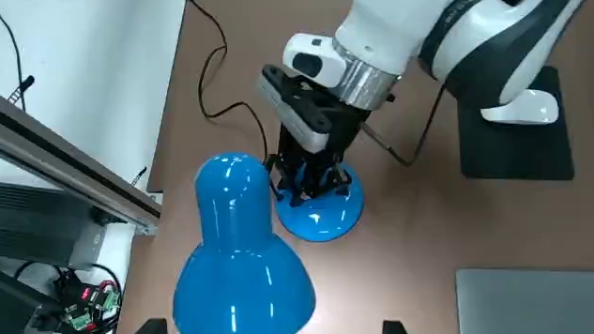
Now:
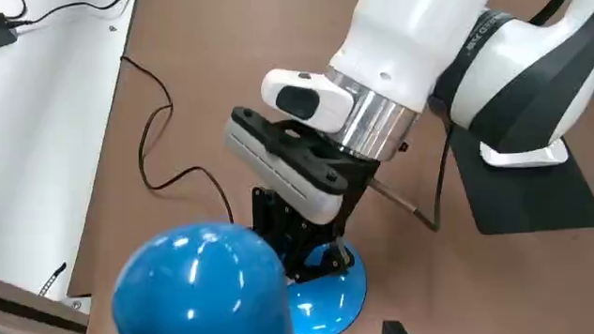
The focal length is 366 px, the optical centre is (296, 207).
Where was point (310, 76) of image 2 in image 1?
[320, 43]
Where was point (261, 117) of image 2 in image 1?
[283, 73]
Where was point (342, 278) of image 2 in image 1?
[346, 198]
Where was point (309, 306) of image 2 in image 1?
[317, 216]
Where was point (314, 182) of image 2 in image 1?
[309, 124]
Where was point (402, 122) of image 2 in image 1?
[385, 82]
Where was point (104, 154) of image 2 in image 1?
[172, 85]
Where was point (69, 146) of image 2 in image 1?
[146, 77]
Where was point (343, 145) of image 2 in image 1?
[340, 98]
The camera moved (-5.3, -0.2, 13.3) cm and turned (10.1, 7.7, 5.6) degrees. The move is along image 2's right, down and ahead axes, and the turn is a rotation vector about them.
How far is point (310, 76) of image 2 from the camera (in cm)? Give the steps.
Match in image 1: (320, 43)
Lens distortion: small
With the camera's turn undone = (320, 43) rotated by (-10.1, -7.7, -5.6) degrees = (259, 116)
Disparity in x = 259 − 310 = -51 px
Pixels from centre = 259 − 296 = -37 px
Depth = (focal length × move right − pixels from centre × move ahead) / disparity = (366 × (-5.3) − (-37) × 13.3) / (-51) = (-1939.8 − (-492.1)) / (-51) = -1447.7 / (-51) = 28.4 cm
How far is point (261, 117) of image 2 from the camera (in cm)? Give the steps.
Match in image 1: (283, 73)
Lens distortion: small
With the camera's turn undone = (283, 73) rotated by (-10.1, -7.7, -5.6) degrees = (225, 145)
Disparity in x = 225 − 261 = -36 px
Pixels from centre = 225 − 296 = -71 px
Depth = (focal length × move right − pixels from centre × move ahead) / disparity = (366 × (-5.3) − (-71) × 13.3) / (-36) = (-1939.8 − (-944.3)) / (-36) = -995.5 / (-36) = 27.7 cm
